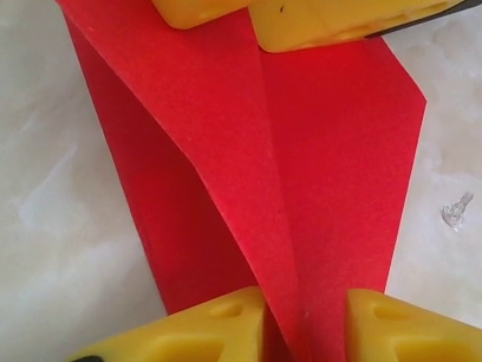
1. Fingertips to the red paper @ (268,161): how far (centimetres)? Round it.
About 3 centimetres.
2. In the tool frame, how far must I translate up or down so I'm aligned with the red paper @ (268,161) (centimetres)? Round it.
2 centimetres up.
